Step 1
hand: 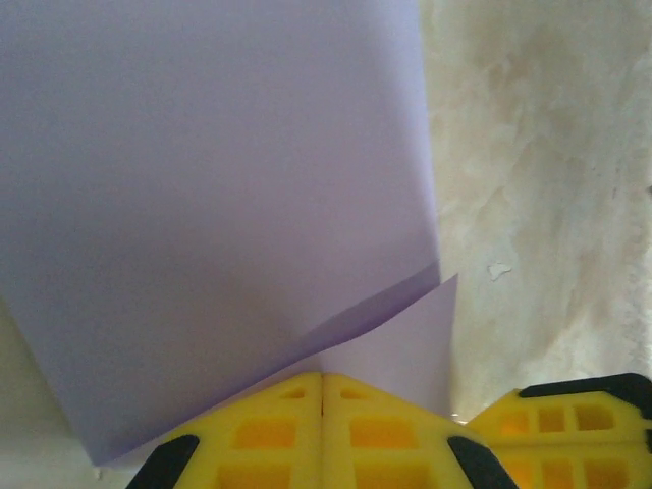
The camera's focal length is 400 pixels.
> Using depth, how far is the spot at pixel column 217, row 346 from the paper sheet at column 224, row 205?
3.0cm
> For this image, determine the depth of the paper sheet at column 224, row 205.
8.1cm
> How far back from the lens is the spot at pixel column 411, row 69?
10.7cm
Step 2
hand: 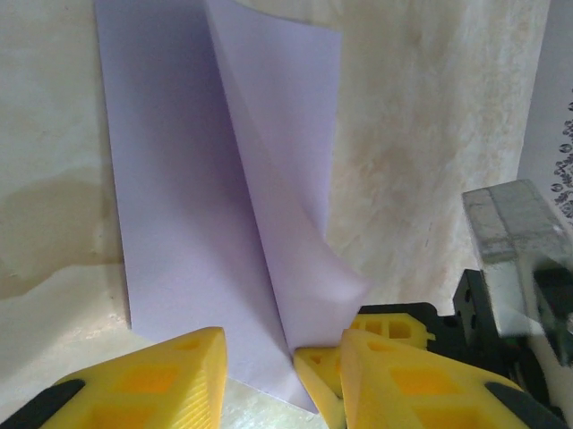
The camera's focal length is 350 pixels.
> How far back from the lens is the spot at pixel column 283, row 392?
17.7cm
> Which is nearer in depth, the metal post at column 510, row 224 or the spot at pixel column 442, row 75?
the metal post at column 510, row 224
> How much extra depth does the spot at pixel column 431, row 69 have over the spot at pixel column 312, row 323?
6.6cm
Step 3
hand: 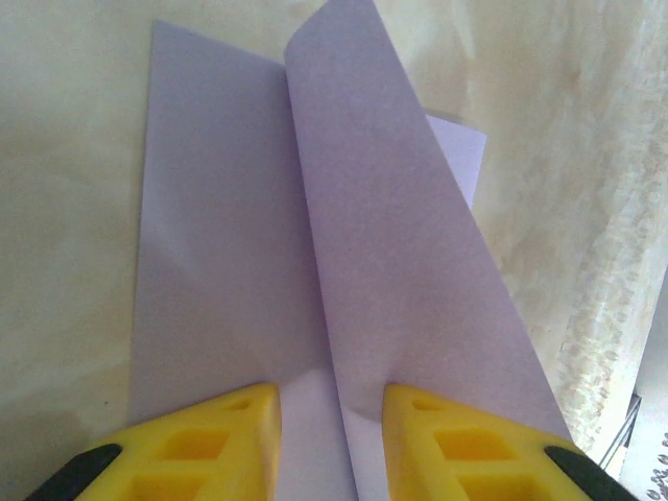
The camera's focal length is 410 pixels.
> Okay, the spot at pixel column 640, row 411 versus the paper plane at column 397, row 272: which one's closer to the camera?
the paper plane at column 397, row 272
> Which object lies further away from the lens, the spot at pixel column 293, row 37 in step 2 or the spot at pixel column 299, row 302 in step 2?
the spot at pixel column 299, row 302 in step 2
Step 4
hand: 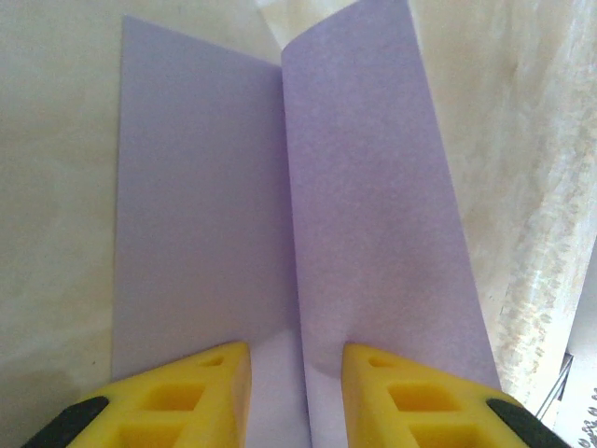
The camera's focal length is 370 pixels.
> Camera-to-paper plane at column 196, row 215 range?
7.6cm
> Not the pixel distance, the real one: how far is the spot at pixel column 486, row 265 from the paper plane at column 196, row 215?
18.2cm
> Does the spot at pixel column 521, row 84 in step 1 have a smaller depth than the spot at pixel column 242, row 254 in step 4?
no
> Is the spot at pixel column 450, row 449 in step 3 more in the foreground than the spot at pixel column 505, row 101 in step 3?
yes
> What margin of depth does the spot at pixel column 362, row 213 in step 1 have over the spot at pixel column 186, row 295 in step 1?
2.5cm
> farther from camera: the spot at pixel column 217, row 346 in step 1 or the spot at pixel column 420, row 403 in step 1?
the spot at pixel column 420, row 403 in step 1
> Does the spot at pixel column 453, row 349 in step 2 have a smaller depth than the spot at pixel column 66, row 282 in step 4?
no
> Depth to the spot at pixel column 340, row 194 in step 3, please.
7.5cm
